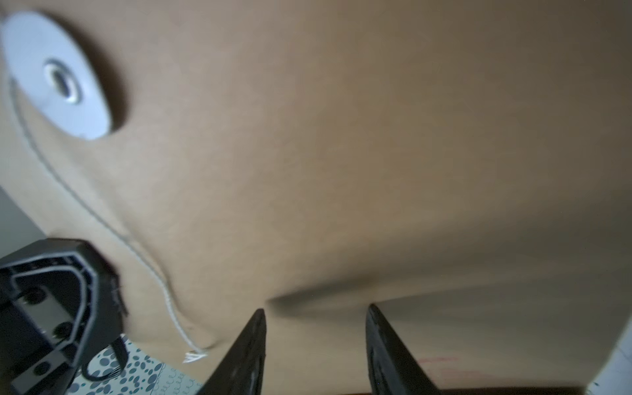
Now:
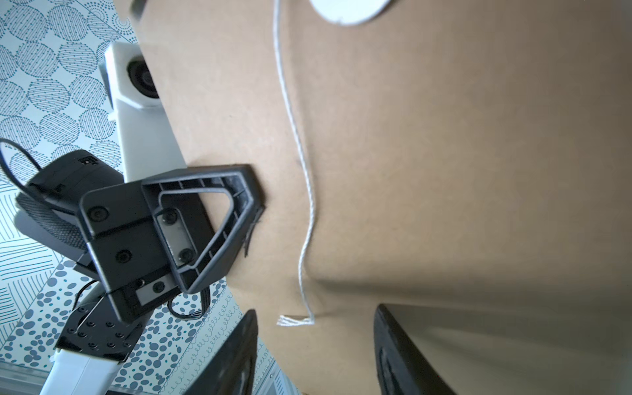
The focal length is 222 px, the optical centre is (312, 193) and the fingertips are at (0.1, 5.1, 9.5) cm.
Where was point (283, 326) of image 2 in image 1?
[189, 362]
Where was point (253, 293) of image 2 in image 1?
[154, 342]
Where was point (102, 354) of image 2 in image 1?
out of view
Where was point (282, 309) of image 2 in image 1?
[184, 348]
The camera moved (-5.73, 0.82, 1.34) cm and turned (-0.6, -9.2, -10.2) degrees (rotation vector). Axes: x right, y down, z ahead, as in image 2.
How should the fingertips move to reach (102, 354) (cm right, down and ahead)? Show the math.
Match in image 1: out of view, so can't triangulate
Estimated depth ≈ 19.1 cm
Right of the camera ≈ -18.2 cm
Down from the camera ≈ 13.0 cm
Offset = (right, down, depth) - fingertips = (-18.2, 13.0, 19.1) - (0.1, 5.1, 9.5) = (-18.3, 7.9, 9.6) cm
Between the fingers? no
